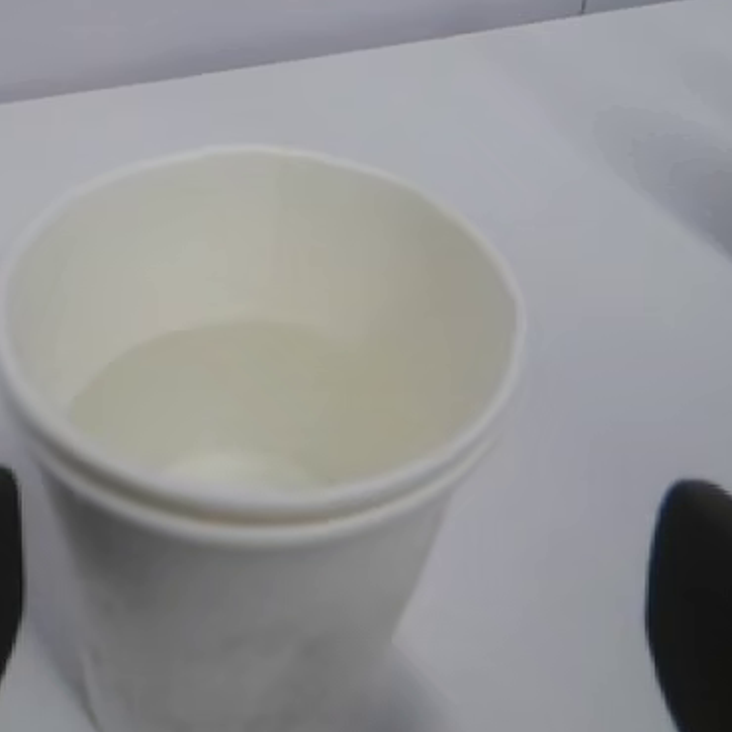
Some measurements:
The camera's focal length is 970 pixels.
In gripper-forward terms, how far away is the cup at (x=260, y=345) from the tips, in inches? 2.3 inches or so.
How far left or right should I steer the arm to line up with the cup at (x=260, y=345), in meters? Maybe 0.015 meters left.
